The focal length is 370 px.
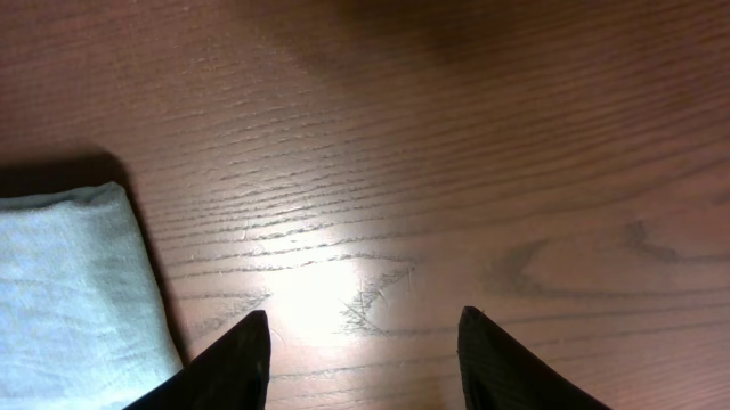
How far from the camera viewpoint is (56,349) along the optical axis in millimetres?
187

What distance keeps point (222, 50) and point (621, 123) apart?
7.91 inches

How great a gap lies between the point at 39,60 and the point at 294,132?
116 millimetres

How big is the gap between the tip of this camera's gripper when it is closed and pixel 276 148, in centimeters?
11.7

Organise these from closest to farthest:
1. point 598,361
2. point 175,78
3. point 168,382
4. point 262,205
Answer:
point 168,382 → point 175,78 → point 262,205 → point 598,361

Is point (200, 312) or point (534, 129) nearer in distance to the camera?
point (534, 129)

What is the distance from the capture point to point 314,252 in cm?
20.5

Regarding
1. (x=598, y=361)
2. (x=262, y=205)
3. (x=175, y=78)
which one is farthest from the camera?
(x=598, y=361)

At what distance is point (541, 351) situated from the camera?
24.0 centimetres

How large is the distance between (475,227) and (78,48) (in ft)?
0.691

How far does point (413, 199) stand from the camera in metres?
0.198

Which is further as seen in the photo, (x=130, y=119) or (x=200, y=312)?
(x=200, y=312)

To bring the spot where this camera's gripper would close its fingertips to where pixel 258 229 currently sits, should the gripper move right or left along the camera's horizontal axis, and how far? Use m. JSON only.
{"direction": "left", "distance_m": 0.055}

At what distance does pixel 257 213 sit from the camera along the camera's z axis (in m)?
0.195

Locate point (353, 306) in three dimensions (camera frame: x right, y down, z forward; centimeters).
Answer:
(-0.5, 6.1, 21.9)

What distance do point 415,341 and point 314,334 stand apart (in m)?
0.063

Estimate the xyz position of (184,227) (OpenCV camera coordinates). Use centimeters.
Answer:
(-9.4, 1.3, 19.5)

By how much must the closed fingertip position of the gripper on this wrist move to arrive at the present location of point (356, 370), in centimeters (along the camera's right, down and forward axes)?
(-0.3, 7.2, 14.1)

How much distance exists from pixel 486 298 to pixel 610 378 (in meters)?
0.119

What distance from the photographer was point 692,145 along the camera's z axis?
197mm

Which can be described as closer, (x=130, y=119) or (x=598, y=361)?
(x=130, y=119)

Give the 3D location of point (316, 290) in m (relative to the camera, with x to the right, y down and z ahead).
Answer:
(-0.026, 0.051, 0.214)

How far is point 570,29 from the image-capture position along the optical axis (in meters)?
0.173

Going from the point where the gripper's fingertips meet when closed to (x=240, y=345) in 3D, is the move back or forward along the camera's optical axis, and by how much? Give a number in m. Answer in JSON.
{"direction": "back", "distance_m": 0.021}

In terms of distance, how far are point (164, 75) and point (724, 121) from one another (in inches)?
11.15

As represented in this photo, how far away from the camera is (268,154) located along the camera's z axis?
7.27 inches

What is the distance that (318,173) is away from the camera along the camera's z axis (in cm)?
19.0
